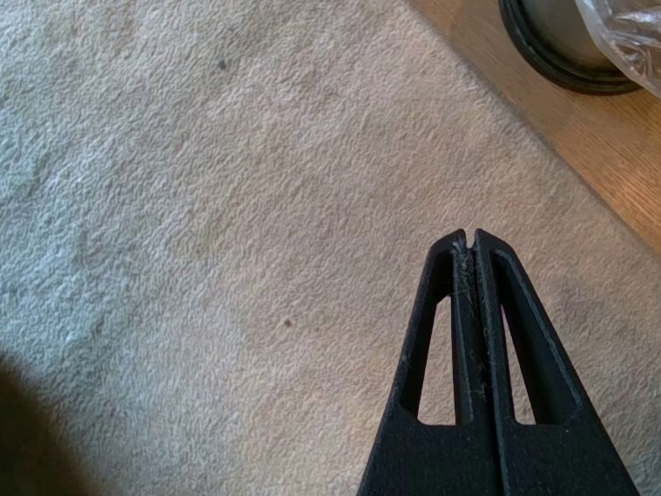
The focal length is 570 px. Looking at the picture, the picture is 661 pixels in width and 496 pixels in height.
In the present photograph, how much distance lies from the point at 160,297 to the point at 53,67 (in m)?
0.27

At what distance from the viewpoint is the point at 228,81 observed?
64.3cm

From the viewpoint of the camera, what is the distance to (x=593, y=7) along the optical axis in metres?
0.39

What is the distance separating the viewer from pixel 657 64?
1.213 ft

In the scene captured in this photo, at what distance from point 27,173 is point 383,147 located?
1.272ft

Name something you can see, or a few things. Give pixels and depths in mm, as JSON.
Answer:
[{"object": "carpet", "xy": [124, 176], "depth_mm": 660}]

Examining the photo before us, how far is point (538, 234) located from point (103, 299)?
1.577 ft

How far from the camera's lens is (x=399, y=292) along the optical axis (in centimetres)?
61.4

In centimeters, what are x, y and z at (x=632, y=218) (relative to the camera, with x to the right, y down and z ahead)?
(32.9, -3.3, 58.0)

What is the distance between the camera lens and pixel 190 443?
650mm

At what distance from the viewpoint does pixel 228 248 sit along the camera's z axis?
64.3cm

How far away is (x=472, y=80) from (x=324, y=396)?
1.240 feet

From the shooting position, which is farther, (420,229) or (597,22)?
(420,229)

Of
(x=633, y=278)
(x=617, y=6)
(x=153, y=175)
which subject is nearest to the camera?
(x=617, y=6)

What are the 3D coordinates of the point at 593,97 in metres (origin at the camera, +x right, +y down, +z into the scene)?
(0.284, -0.164, 0.588)

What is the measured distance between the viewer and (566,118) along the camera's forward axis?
1.941 ft

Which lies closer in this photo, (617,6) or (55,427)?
(617,6)

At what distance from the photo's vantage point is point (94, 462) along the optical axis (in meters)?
0.67
